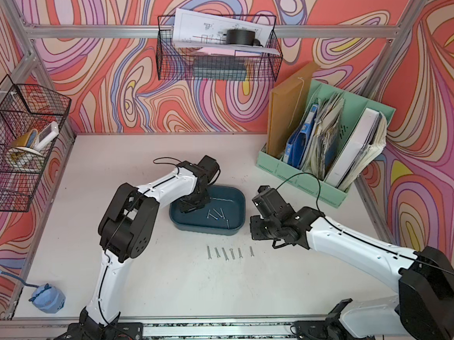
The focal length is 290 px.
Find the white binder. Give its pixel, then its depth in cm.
(365, 129), 87.3 cm
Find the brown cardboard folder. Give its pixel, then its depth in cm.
(288, 98), 88.9 cm
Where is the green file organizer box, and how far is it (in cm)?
(325, 140), 91.1 cm
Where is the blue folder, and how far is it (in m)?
(296, 147), 1.002 m
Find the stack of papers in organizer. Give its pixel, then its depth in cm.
(329, 107), 94.8 cm
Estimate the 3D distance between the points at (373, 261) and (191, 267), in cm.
52.9
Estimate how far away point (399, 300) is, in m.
0.45
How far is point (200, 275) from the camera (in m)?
0.86
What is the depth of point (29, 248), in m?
0.96
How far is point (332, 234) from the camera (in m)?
0.55
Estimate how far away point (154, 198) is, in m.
0.58
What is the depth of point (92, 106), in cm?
115.3
